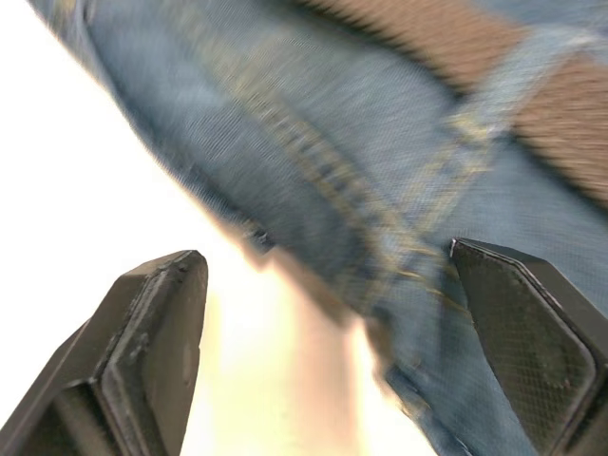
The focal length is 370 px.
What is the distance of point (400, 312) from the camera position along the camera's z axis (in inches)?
4.20

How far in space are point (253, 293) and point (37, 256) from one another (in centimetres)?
8.7

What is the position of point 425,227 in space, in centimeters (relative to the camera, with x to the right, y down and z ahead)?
(3.3, 0.1, 10.1)

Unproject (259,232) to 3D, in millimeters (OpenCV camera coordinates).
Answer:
(-15, 2, 129)

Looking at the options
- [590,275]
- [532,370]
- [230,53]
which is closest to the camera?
[532,370]

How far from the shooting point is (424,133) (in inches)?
4.15

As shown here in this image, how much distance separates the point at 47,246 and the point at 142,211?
4.0cm

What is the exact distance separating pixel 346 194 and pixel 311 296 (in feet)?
0.124

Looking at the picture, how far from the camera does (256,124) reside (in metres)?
0.122

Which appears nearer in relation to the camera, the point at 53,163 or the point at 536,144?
the point at 536,144

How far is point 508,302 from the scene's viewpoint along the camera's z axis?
75 mm

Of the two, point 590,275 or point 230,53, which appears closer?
point 590,275

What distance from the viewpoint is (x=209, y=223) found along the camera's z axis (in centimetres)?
13.4

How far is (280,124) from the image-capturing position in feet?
0.391

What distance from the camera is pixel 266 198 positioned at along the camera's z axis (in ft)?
0.405

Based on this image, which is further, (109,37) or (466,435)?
(109,37)

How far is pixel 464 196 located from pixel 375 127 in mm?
32

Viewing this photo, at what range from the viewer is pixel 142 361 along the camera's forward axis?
6.0cm

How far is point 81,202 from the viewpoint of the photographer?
0.147 m

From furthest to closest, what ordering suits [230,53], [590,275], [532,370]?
[230,53] → [590,275] → [532,370]

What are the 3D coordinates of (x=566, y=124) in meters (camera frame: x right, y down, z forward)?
(0.073, -0.028, 0.101)

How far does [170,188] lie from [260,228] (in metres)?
0.042

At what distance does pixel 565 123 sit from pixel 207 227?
11.6 centimetres
